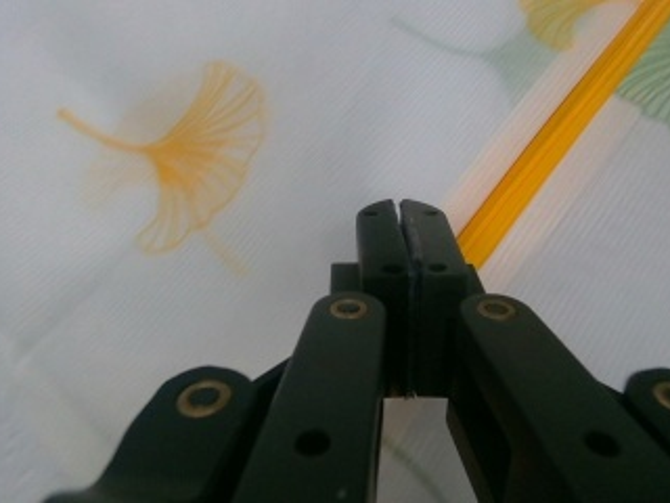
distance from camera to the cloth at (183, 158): 129 mm
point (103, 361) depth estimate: 118 mm
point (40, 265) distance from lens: 126 mm
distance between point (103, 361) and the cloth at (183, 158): 57 mm
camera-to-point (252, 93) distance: 132 mm
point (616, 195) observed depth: 115 mm
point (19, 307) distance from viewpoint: 124 mm
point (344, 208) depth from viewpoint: 121 mm
